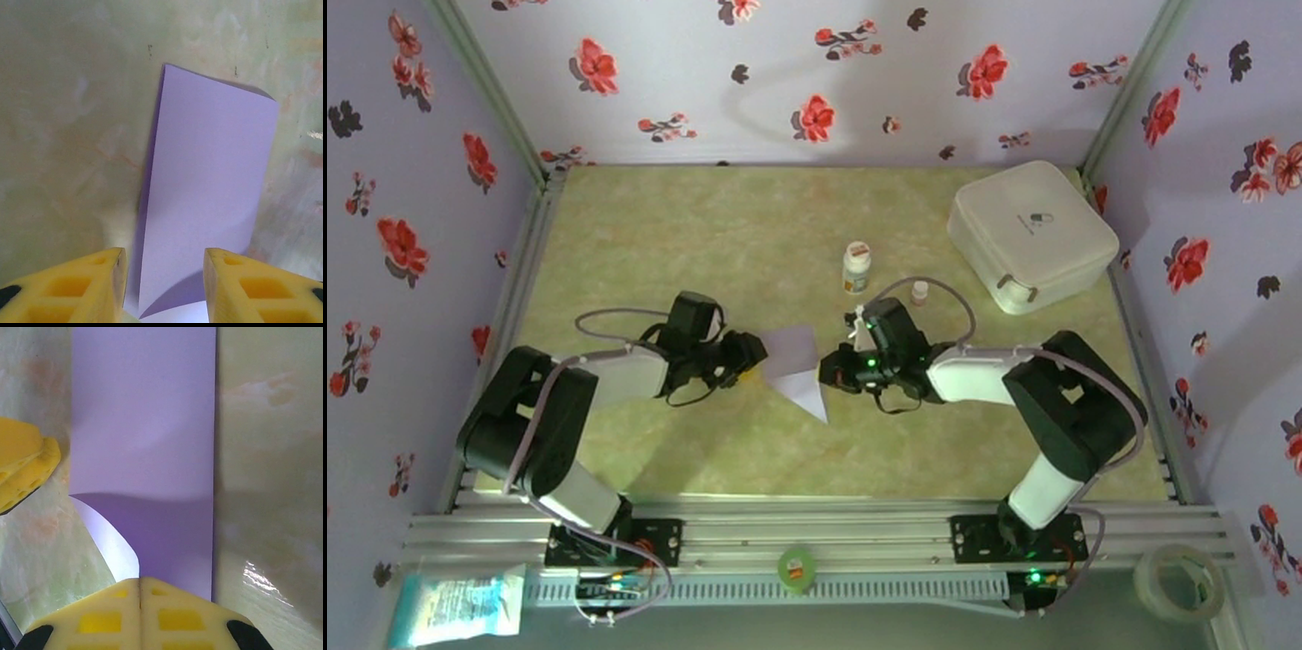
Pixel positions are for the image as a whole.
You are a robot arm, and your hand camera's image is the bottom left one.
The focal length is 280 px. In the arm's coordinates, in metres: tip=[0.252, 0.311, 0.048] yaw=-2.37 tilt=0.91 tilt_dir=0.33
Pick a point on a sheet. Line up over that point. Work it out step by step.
Sheet: pixel (147, 415)
Spot straight below the gripper: (202, 564)
Offset right in the image ≈ -0.028 m
Offset up in the image ≈ 0.063 m
Image right, in the arm's axes = (cos(yaw), sin(yaw)) = (cos(-2.37), sin(-2.37)) = (-0.717, -0.697)
Image up, in the arm's axes = (-sin(yaw), cos(yaw)) = (0.697, -0.717)
Move = offset right × image right + offset up × image up = -0.028 × (-0.717, -0.697) + 0.063 × (0.697, -0.717) = (0.064, -0.026) m
Target = tip + move = (0.252, 0.311) + (0.064, -0.026) = (0.316, 0.285) m
Length of the move = √(0.064² + (-0.026)²) = 0.069 m
Lined up already (within 0.02 m)? 0.069 ≥ 0.02, so no
